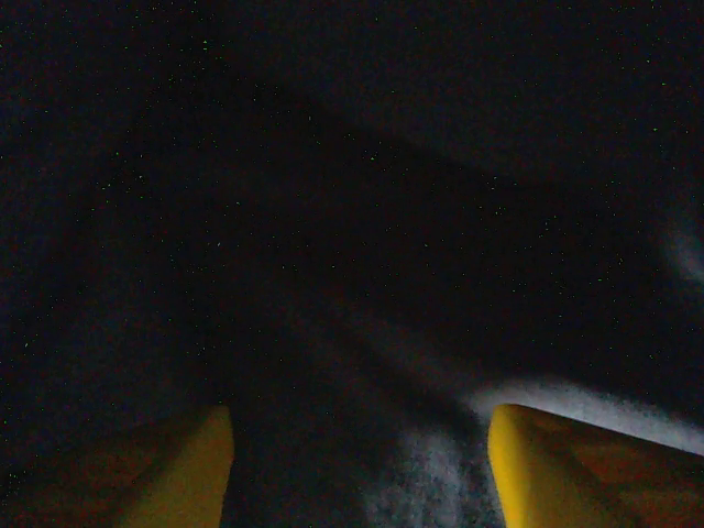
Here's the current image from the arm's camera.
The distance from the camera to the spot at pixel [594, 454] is 2.8 inches.
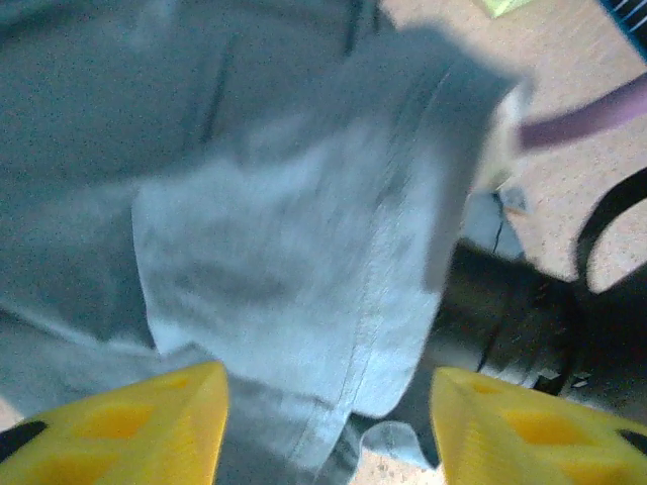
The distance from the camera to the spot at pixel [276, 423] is 9.3 inches.
